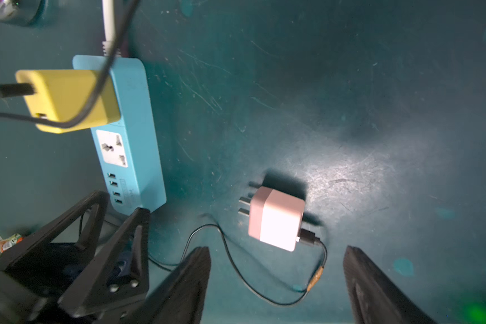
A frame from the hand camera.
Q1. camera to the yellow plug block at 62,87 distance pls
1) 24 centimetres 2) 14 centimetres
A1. 2

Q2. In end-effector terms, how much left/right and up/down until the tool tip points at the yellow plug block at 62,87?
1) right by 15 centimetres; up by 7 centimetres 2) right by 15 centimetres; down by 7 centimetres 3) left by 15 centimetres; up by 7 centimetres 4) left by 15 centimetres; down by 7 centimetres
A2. 3

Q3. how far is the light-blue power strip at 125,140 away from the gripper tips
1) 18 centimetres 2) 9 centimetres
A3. 1

